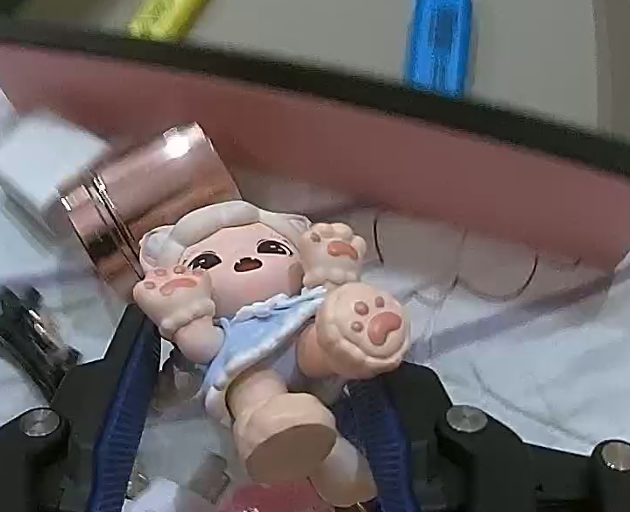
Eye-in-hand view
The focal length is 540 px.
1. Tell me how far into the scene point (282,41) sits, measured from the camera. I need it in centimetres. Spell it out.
twenty-four centimetres
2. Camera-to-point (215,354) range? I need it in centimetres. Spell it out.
ten centimetres
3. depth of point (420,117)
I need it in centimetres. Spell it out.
fifteen centimetres
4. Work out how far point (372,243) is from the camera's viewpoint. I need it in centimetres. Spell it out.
nineteen centimetres
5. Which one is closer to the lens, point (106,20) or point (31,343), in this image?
point (31,343)
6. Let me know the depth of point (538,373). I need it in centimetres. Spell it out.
sixteen centimetres
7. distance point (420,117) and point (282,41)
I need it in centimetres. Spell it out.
eleven centimetres
